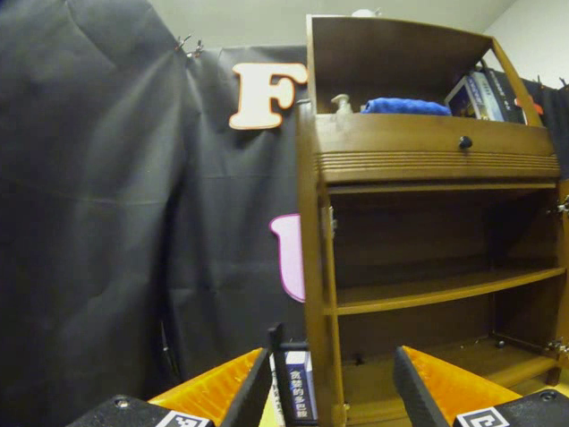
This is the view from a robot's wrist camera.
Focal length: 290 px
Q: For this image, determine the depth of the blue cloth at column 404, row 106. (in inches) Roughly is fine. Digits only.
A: 19
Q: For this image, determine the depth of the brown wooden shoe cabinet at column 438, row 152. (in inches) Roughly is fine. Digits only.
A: 17
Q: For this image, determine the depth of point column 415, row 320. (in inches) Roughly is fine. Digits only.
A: 28
